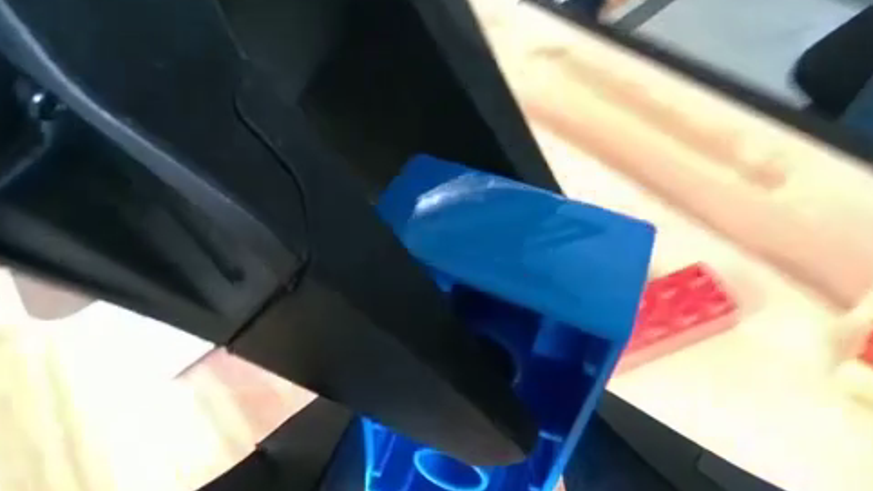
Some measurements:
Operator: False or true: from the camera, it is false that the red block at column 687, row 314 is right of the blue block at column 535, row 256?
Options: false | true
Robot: false
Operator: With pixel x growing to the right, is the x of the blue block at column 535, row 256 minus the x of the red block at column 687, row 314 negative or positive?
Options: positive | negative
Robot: negative
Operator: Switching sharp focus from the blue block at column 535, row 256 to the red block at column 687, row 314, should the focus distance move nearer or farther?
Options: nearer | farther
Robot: farther
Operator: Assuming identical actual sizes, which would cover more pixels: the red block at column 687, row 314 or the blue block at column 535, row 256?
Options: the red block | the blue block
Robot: the blue block
